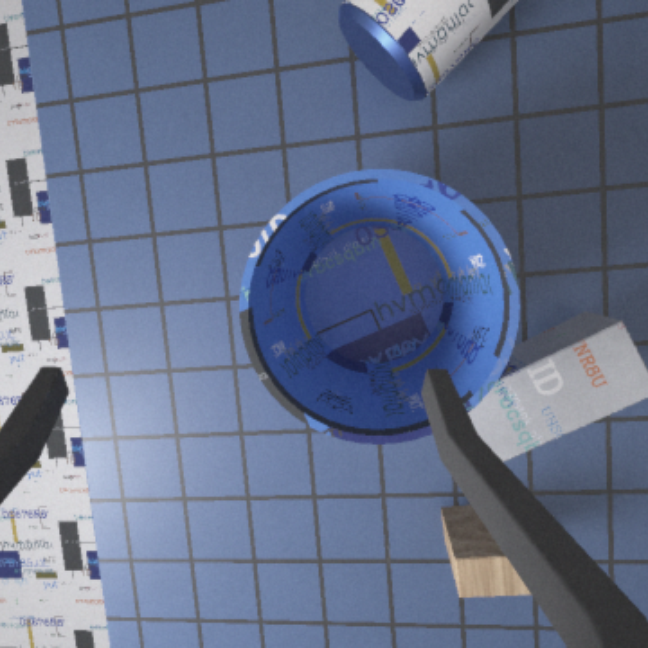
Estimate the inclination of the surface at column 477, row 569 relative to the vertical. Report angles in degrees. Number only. 90
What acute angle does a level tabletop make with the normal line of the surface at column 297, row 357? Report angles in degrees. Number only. 9
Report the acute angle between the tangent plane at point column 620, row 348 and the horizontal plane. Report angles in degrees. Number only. 0
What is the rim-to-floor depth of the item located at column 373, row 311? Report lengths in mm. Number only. 96
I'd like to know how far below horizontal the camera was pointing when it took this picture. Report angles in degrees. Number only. 81
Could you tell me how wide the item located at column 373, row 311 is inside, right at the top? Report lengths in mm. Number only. 116
